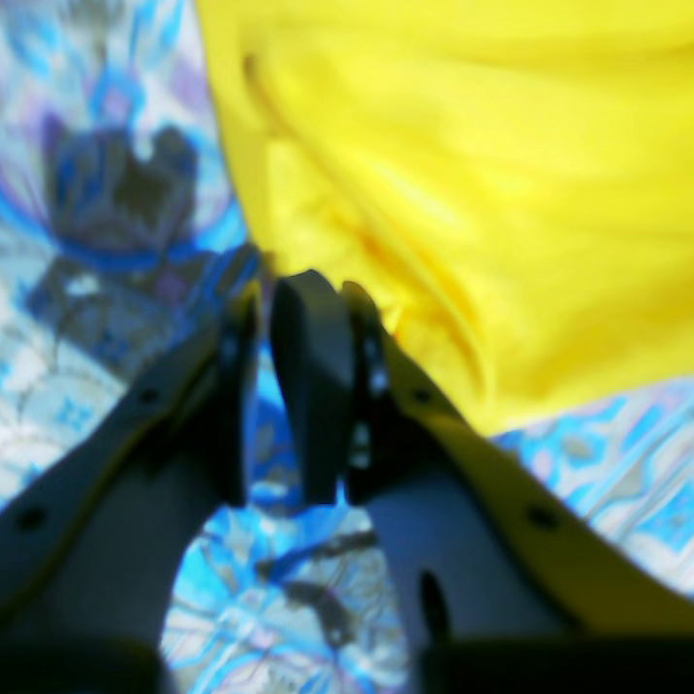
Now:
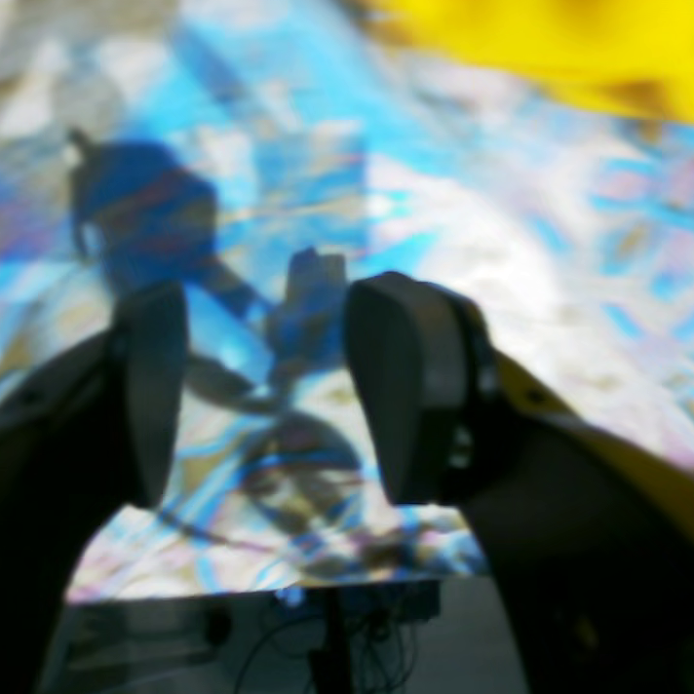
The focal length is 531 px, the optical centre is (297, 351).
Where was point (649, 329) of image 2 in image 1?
hidden
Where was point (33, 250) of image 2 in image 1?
hidden
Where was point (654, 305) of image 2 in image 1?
hidden
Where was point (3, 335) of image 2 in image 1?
hidden
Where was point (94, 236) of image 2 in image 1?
hidden
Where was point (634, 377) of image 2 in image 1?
hidden
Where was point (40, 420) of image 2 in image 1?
on the gripper
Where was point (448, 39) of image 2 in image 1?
hidden
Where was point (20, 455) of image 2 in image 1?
on the gripper
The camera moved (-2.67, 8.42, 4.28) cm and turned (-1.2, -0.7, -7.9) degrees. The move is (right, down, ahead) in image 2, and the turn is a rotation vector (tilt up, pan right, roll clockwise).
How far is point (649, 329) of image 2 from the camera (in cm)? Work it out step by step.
Same point in image 1: hidden, so can't triangulate
Depth by eye ≈ 17.5 cm
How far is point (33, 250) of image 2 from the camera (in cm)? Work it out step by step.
Same point in image 1: hidden, so can't triangulate
Depth by eye ≈ 16.0 cm
